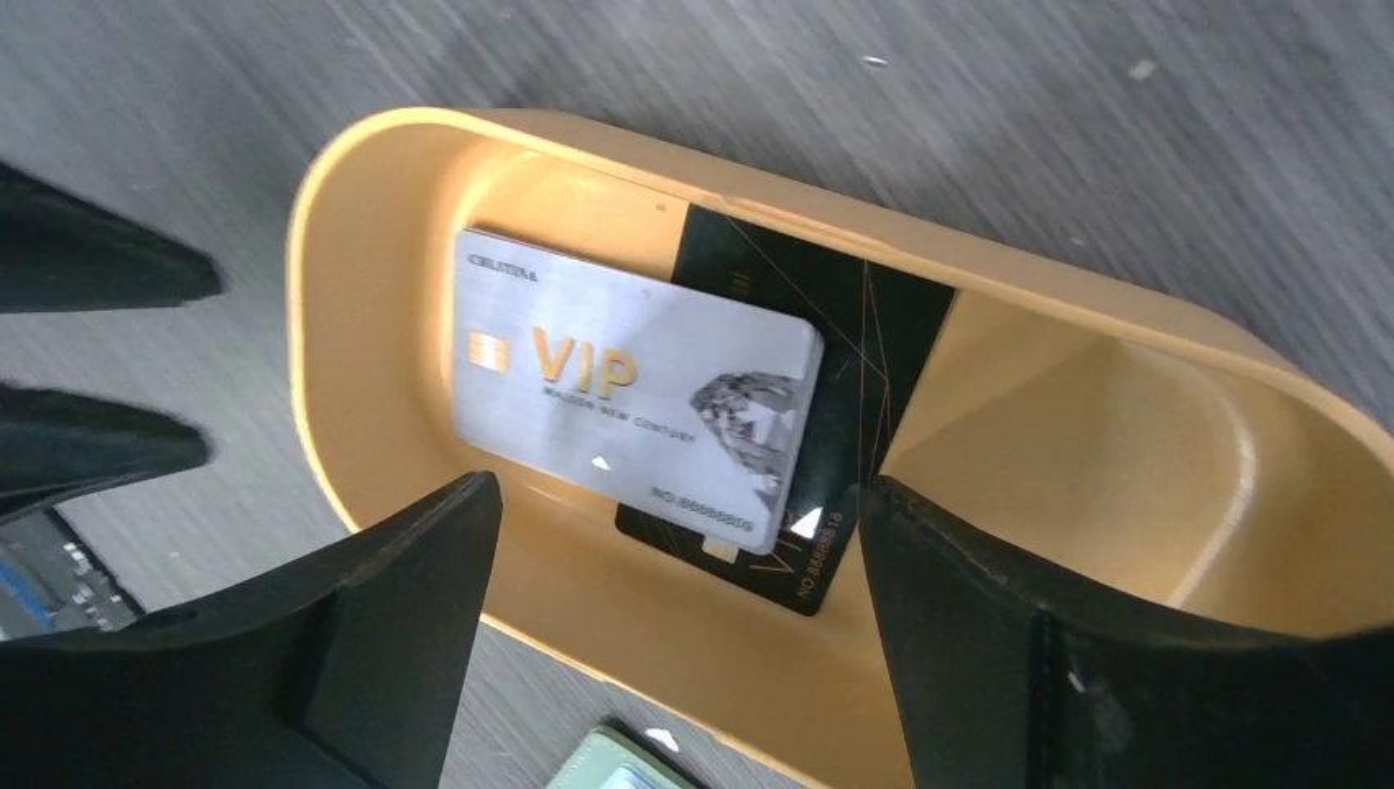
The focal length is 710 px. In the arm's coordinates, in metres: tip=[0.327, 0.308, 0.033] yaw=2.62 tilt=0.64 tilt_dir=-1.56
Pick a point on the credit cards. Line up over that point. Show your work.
Credit cards: pixel (633, 387)
Where the gripper would land: (687, 474)
Offset right in the picture: about -0.013 m
Offset up in the picture: about 0.018 m
Picture right, in the arm's axes = (cos(yaw), sin(yaw)) = (cos(2.62), sin(2.62)) = (-0.867, 0.498)
Picture up, in the arm's axes = (-sin(yaw), cos(yaw)) = (-0.498, -0.867)
Move = offset right * picture right + offset up * picture up = -0.013 * (-0.867, 0.498) + 0.018 * (-0.498, -0.867) = (0.002, -0.022) m
Target = tip + move = (0.327, 0.308) + (0.002, -0.022) = (0.329, 0.286) m
Distance to move = sqrt(0.002^2 + (-0.022)^2) = 0.022 m
Lined up to begin with (within 0.02 m)? 0.022 >= 0.02, so no
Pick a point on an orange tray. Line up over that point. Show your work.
Orange tray: pixel (378, 165)
Where the gripper would land: (687, 474)
Offset right in the picture: about -0.054 m
Offset up in the picture: about 0.064 m
Picture right, in the arm's axes = (cos(yaw), sin(yaw)) = (cos(2.62), sin(2.62)) = (-0.867, 0.498)
Picture up, in the arm's axes = (-sin(yaw), cos(yaw)) = (-0.498, -0.867)
Move = offset right * picture right + offset up * picture up = -0.054 * (-0.867, 0.498) + 0.064 * (-0.498, -0.867) = (0.015, -0.082) m
Target = tip + move = (0.327, 0.308) + (0.015, -0.082) = (0.342, 0.226) m
Distance to move = sqrt(0.015^2 + (-0.082)^2) = 0.083 m
Lined up to begin with (within 0.02 m)? 0.083 >= 0.02, so no
